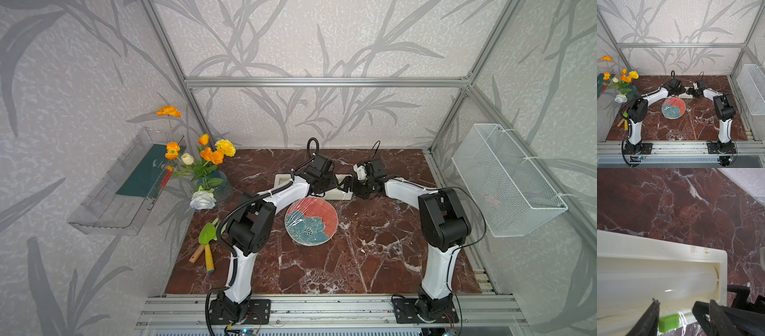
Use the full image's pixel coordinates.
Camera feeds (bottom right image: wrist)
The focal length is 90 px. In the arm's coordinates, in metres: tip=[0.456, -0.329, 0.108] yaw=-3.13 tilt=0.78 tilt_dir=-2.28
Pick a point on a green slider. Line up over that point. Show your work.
Green slider: at (669, 322)
Where the gripper would land: (656, 285)
Error right in the image ~ -0.012 m (measured parallel to the ground, though from here the point appears right of the landing spot)
Error up in the image ~ -0.017 m
Image right, in the arm's axes = (cos(yaw), sin(yaw)) = (cos(-3.13), sin(-3.13)) = (-1.000, -0.012)
Image up, in the arm's axes = (-sin(yaw), cos(yaw)) = (0.012, -1.000)
Move = error right * image right + error up * image up = -0.012 * (-1.000, -0.012) + (-0.017) * (0.012, -1.000) = (0.012, 0.017) m
Goal = tip + move = (0.456, -0.329) + (0.012, 0.017) = (0.468, -0.312) m
Distance to move = sqrt(0.012**2 + 0.017**2) = 0.021 m
Lined up to begin with (within 0.02 m)? 0.021 >= 0.02, so no
